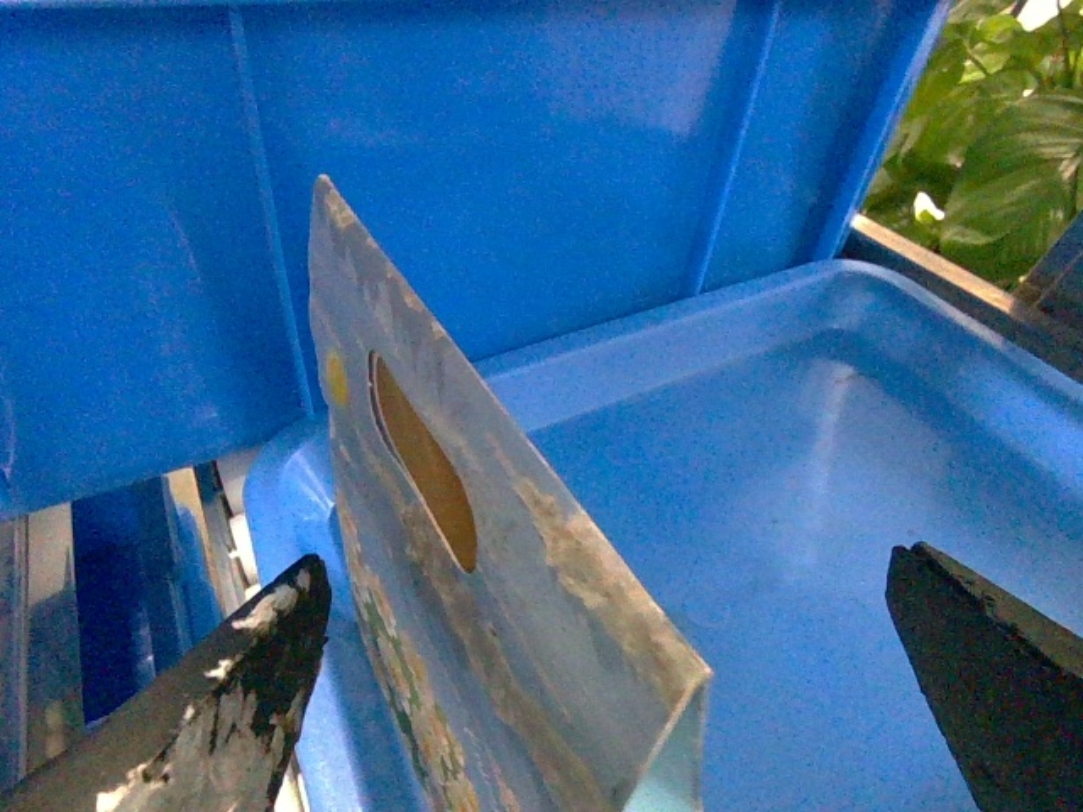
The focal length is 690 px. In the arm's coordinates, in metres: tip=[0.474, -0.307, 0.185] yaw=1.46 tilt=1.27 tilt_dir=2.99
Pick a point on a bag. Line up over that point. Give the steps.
Bag: at (510, 576)
Spot straight below the gripper: (544, 798)
Gap right in the image ≈ -0.016 m
Gap up in the image ≈ -0.006 m, after correcting for the viewing angle (in raw pixels, the point is above the landing spot)
Image right, in the arm's axes = (cos(yaw), sin(yaw)) = (cos(1.46), sin(1.46)) = (0.111, 0.994)
Image up, in the arm's axes = (-sin(yaw), cos(yaw)) = (-0.994, 0.111)
Move = gap right × image right + gap up × image up = -0.016 × (0.111, 0.994) + (-0.006) × (-0.994, 0.111) = (0.004, -0.017) m
Goal = tip + move = (0.474, -0.307) + (0.004, -0.017) = (0.478, -0.324) m
Distance to move = √(0.004² + (-0.017)²) = 0.017 m
Lined up before moving (within 0.02 m)? 0.017 < 0.02, so yes
